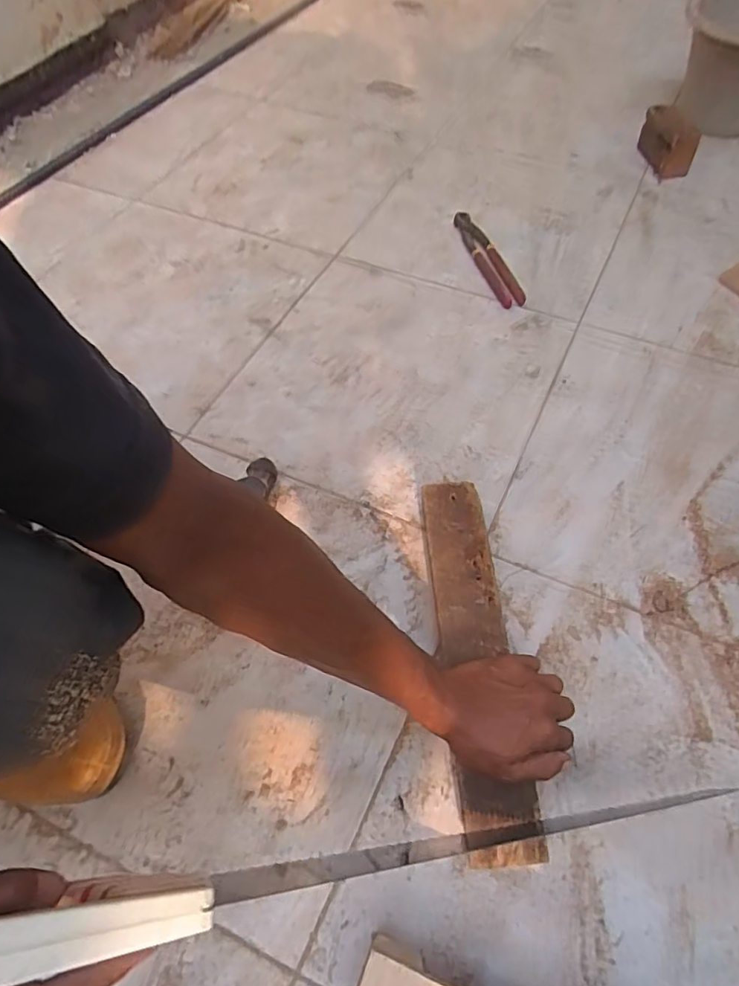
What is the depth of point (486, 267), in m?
0.822
